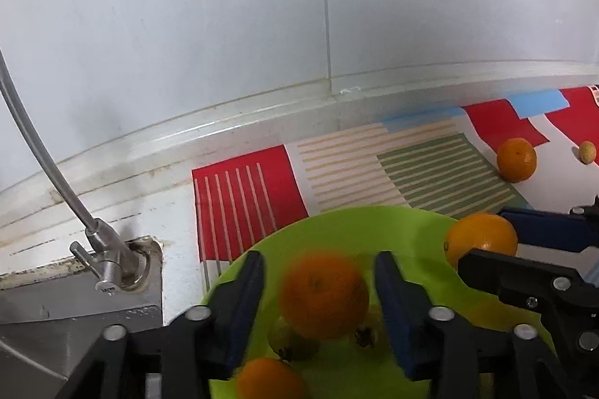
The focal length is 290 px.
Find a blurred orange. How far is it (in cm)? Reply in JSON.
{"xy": [323, 294], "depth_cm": 9.6}
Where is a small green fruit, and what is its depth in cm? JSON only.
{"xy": [294, 342], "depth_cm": 13.0}
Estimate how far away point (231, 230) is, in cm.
21.0
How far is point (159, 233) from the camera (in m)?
0.221
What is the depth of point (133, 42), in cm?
17.9
